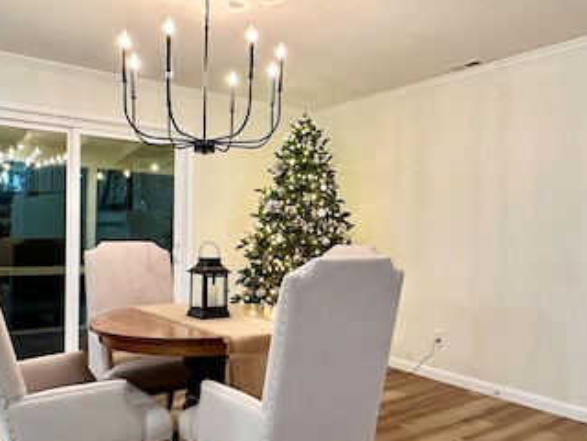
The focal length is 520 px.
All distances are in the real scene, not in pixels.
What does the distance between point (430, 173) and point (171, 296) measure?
2347mm

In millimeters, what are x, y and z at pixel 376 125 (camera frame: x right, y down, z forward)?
(800, -883, 4894)

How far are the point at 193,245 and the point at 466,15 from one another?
2997 mm

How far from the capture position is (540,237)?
11.7 feet

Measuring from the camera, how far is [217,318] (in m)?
2.52

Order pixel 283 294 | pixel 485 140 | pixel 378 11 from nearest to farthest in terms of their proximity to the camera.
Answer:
1. pixel 283 294
2. pixel 378 11
3. pixel 485 140

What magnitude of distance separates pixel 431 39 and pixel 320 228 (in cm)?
181

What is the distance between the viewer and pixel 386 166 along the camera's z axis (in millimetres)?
4798

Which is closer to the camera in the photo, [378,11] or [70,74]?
[378,11]

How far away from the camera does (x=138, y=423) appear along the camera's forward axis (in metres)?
2.03

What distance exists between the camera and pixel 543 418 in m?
3.34

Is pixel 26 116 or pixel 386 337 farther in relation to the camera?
pixel 26 116

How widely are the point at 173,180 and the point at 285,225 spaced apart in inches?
45.6

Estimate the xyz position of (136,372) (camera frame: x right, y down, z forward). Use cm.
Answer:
(-80, 78, 271)

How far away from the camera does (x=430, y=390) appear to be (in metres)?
3.94

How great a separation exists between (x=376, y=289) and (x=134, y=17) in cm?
233

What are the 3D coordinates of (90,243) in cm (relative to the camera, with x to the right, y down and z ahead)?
(-165, 19, 436)

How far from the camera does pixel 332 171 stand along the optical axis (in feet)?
15.4

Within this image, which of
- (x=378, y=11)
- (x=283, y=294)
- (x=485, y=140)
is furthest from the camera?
(x=485, y=140)

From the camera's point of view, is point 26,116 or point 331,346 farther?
point 26,116

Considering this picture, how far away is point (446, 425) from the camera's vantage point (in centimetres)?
321

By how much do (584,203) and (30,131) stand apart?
4.06 metres

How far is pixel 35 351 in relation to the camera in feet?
13.5
